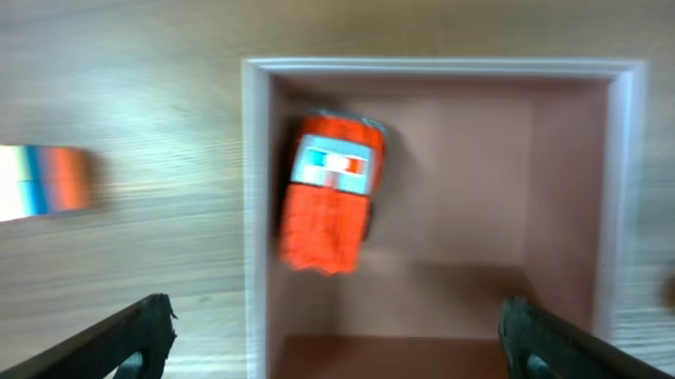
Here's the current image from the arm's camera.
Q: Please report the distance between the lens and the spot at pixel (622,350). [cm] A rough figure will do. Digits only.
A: 26
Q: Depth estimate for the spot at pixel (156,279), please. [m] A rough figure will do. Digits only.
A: 0.27
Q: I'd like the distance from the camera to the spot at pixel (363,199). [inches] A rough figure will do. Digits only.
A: 8
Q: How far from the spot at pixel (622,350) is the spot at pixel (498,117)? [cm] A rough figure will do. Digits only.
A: 21
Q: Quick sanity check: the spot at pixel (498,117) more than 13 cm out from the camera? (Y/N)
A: Y.
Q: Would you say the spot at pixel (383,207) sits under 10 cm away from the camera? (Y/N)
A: N.
